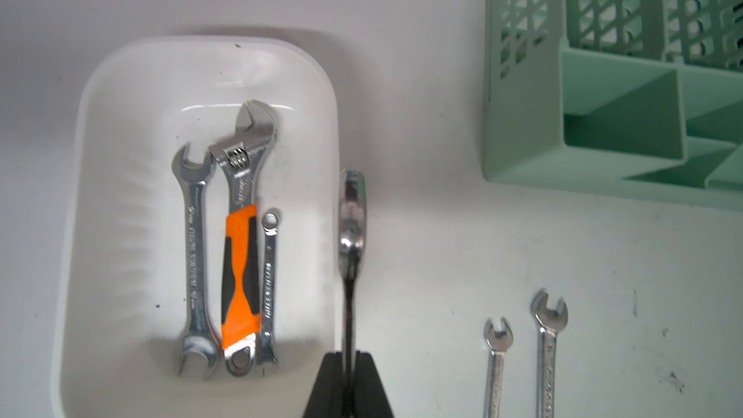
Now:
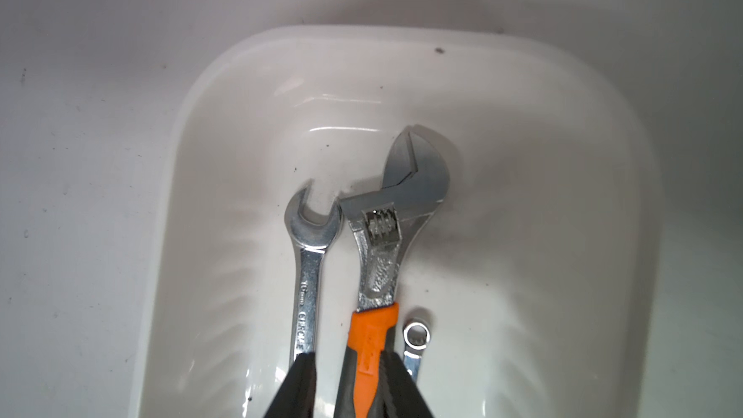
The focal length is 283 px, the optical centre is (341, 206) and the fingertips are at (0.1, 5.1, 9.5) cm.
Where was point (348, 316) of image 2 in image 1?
[224, 222]
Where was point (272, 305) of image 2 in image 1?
[168, 234]
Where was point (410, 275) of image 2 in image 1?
[263, 190]
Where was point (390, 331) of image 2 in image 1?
[252, 220]
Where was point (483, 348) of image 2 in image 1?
[311, 221]
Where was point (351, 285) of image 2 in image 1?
[225, 203]
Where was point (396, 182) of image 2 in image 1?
[243, 131]
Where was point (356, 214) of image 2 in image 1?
[220, 152]
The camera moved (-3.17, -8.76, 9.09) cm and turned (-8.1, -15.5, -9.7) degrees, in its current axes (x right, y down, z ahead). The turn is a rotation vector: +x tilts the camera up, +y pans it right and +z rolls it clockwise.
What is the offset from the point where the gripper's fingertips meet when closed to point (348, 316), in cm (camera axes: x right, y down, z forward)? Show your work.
Same point in image 1: (224, 222)
Lens distortion: small
With the camera's turn undone = (224, 222) rotated by (8.1, 15.5, 9.7) degrees = (308, 170)
Disparity in y = 170 - 316 = -146 px
Pixels from centre = 170 - 206 = -36 px
Depth = (focal length * move down - pixels from centre * move ahead) / disparity = (283 * (-8.76) - (-36) * 9.09) / (-146) = (-2479.08 - (-327.24)) / (-146) = -2151.84 / (-146) = 14.7 cm
Right of the camera ≈ 0.4 cm
Down from the camera ≈ 5.3 cm
From the fingertips = (right, down, depth) - fingertips = (0.4, 5.3, 14.7) - (0.1, 5.1, 9.5) = (0.3, 0.2, 5.2) cm
Between the fingers? no
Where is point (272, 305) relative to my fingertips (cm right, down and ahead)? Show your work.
Same point in image 1: (168, 234)
Lens distortion: small
With the camera's turn undone = (168, 234) rotated by (8.1, 15.5, 9.7) degrees = (261, 173)
Disparity in y = 173 - 305 = -132 px
Pixels from centre = 173 - 206 = -33 px
Depth = (focal length * move down - pixels from centre * move ahead) / disparity = (283 * (-8.76) - (-33) * 9.09) / (-132) = (-2479.08 - (-299.97)) / (-132) = -2179.11 / (-132) = 16.5 cm
Right of the camera ≈ -4.0 cm
Down from the camera ≈ 5.4 cm
From the fingertips = (right, down, depth) - fingertips = (-4.0, 5.4, 16.5) - (0.1, 5.1, 9.5) = (-4.1, 0.3, 7.0) cm
Between the fingers? no
